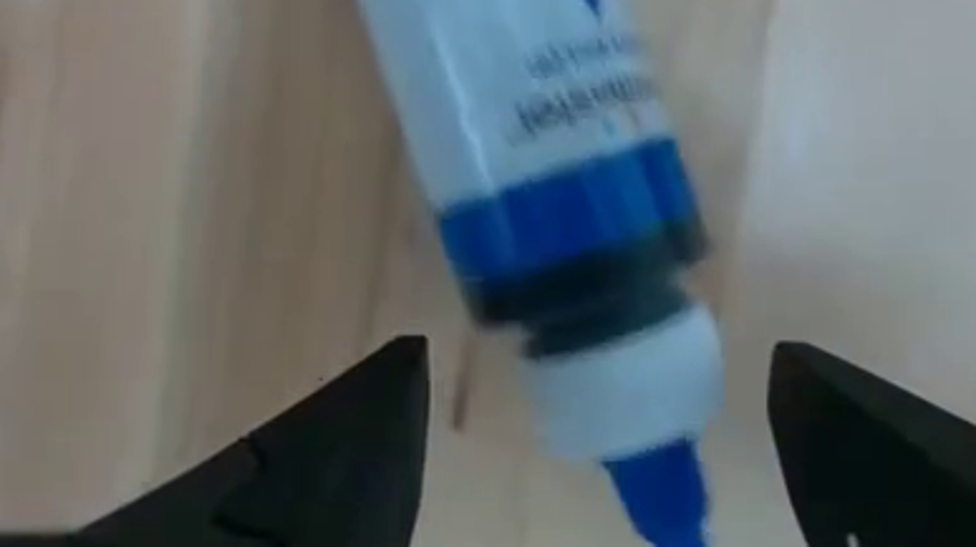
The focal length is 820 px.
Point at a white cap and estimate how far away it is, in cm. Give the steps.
Pixel: (621, 394)
Edge pixels: (537, 424), (719, 363)
Size in pixels = sqrt((719 - 537)**2 + (424 - 363)**2) = 192 px
Physical size ~ 2.4 cm
Distance = focal length * physical size / size in pixels = 820 * 2.4 / 192 = 10.2 cm
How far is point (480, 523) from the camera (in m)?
0.136
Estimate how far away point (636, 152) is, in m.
0.098
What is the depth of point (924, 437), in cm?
7.7
